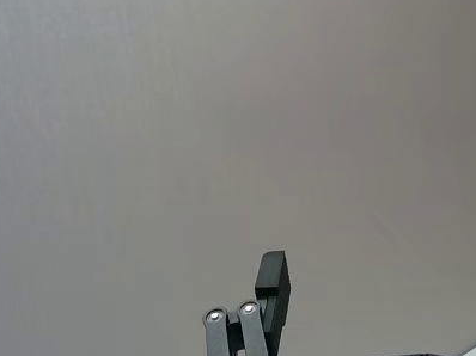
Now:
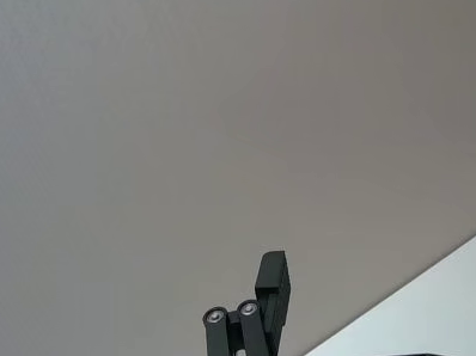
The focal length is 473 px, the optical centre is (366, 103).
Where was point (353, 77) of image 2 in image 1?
[403, 173]
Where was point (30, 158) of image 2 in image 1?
[163, 203]
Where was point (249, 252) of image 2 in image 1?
[308, 315]
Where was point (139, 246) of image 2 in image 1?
[224, 294]
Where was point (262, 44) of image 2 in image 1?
[340, 138]
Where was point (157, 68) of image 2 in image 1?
[264, 146]
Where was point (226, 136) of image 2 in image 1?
[304, 208]
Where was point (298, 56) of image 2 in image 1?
[365, 151]
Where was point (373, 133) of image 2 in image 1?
[415, 223]
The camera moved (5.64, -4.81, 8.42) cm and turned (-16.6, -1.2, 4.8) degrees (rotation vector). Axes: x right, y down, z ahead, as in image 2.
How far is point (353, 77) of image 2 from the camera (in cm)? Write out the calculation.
Same point in image 1: (403, 173)
Lens distortion: small
Corrected for the turn = (403, 173) rotated by (16.6, 1.2, -4.8) degrees = (413, 31)
Disparity in x = 413 - 353 = 60 px
Pixels from centre = 413 - 366 = 47 px
Depth = (focal length * move right - pixels from centre * move ahead) / disparity = (473 * 5.64 - 47 * 8.42) / 60 = (2667.72 - 395.74) / 60 = 2271.98 / 60 = 37.9 cm
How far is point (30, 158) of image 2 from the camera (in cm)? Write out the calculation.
Same point in image 1: (163, 203)
Lens distortion: too large to triangulate
Depth by eye: about 27.1 cm
